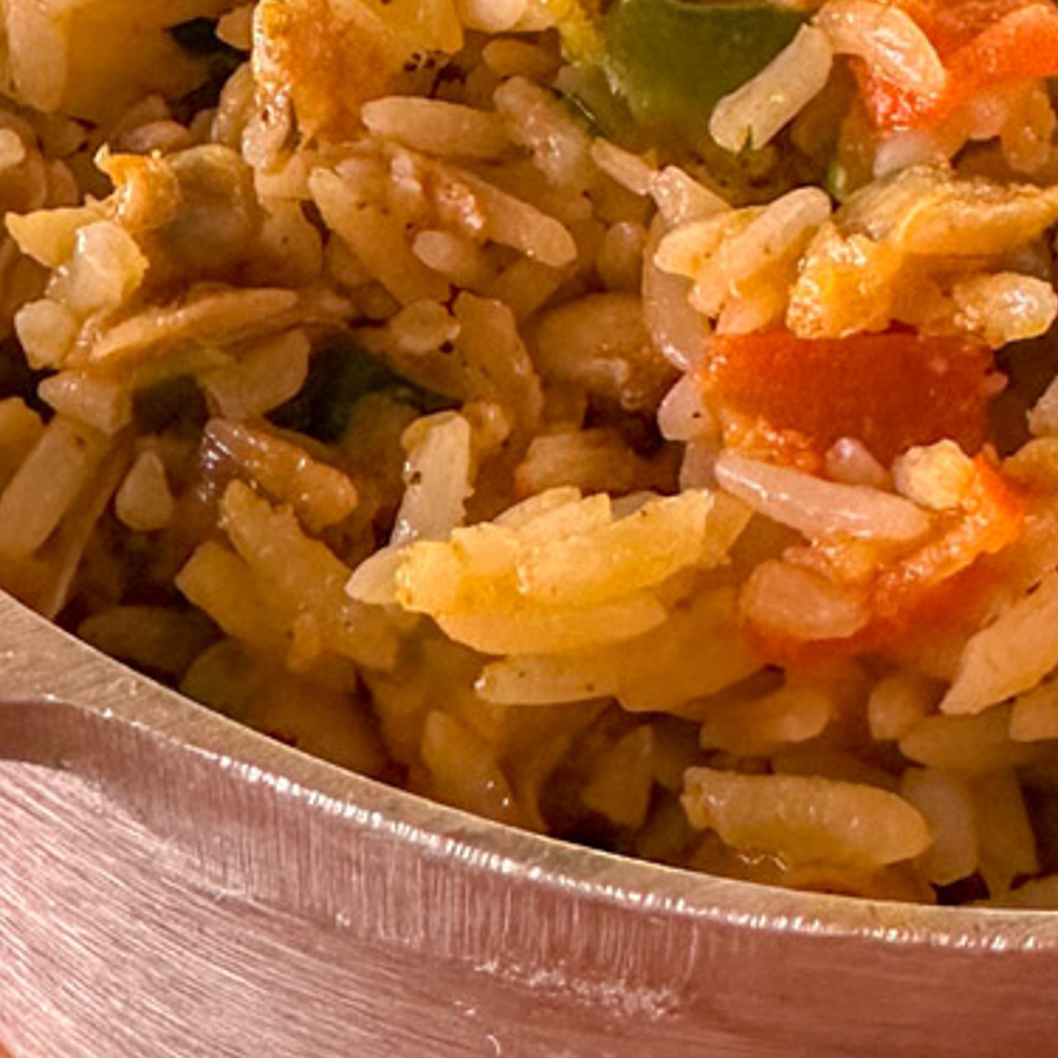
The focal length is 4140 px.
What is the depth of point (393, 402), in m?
0.290
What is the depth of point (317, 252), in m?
0.292
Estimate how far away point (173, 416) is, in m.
0.290
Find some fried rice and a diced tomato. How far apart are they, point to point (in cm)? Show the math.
Fried rice: pixel (926, 131), depth ≈ 28.7 cm
Diced tomato: pixel (850, 387), depth ≈ 28.0 cm
Offset across the image ≈ 1.8 cm
Depth offset = 28.7 - 28.0 = 0.7 cm
Distance = sqrt(offset across the image^2 + depth offset^2) = sqrt(1.8^2 + 0.7^2) = 1.9 cm
